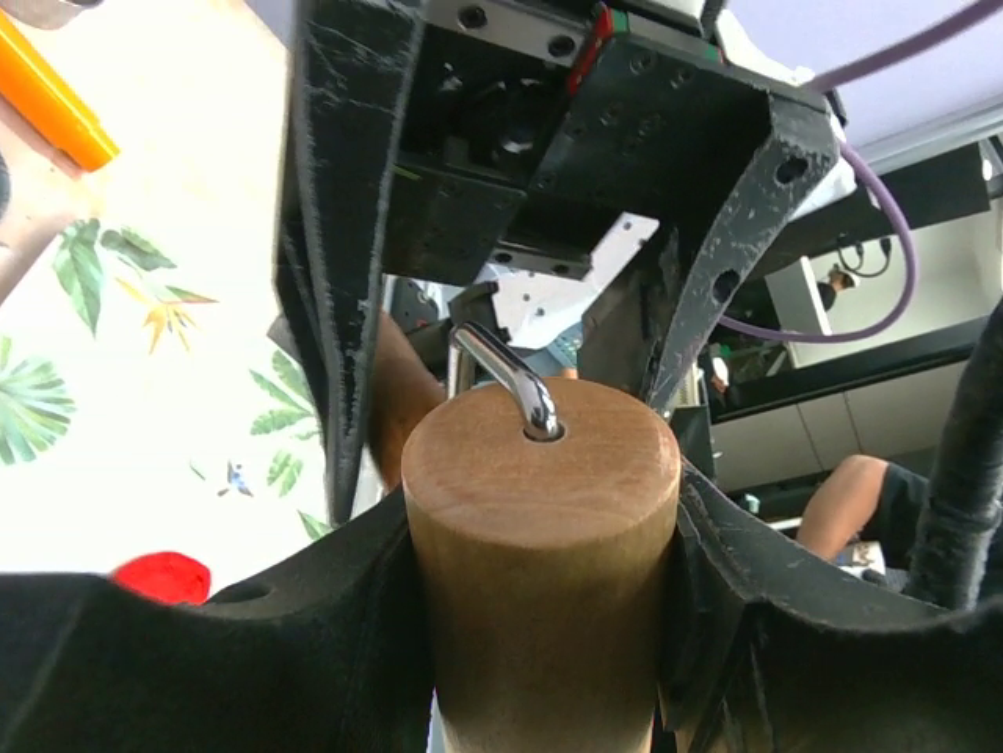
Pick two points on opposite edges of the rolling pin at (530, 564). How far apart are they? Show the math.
Real size ~ 3.4 cm
Opposite edges: (420, 564), (663, 564)
Apparent size = 663 - 420 = 243 px
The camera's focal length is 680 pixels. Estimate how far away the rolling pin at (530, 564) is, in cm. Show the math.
Depth = focal length * real size / apparent size = 680 * 3.4 / 243 = 9.5 cm
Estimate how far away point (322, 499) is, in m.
0.547
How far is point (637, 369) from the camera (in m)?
0.185
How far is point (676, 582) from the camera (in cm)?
10.6
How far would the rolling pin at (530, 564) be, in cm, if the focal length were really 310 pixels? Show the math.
Depth = focal length * real size / apparent size = 310 * 3.4 / 243 = 4.3 cm
